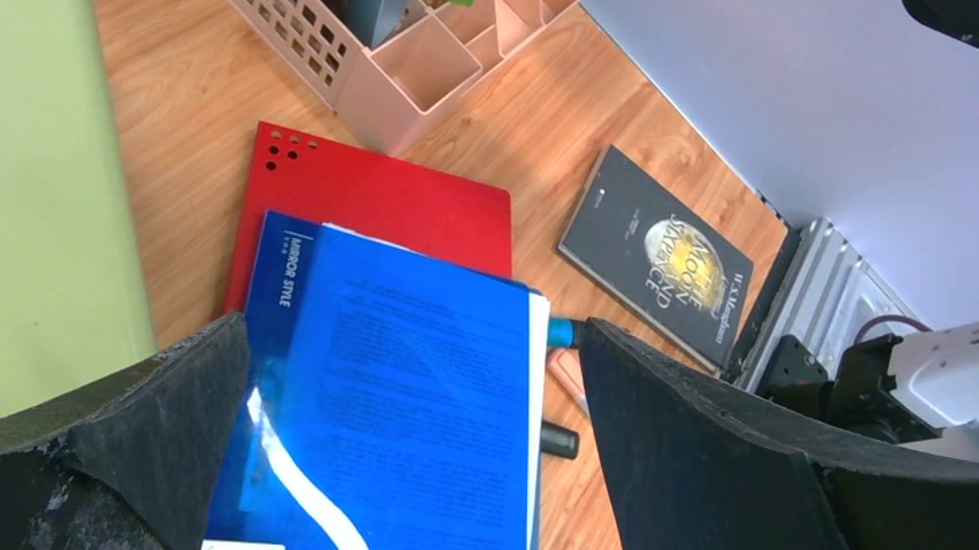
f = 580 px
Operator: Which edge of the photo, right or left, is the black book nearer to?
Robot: Right
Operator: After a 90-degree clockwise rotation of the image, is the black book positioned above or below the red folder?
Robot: Below
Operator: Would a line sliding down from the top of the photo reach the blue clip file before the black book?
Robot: No
